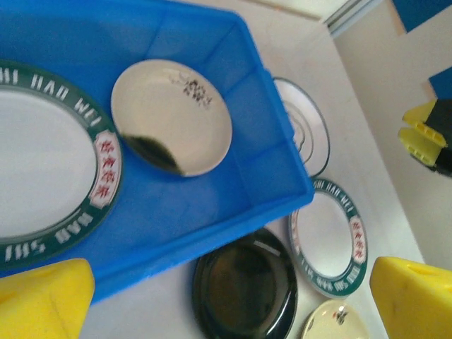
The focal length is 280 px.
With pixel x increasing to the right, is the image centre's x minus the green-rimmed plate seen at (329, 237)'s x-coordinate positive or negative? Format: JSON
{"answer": "negative"}
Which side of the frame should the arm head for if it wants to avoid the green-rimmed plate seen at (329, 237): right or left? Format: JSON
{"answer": "left"}
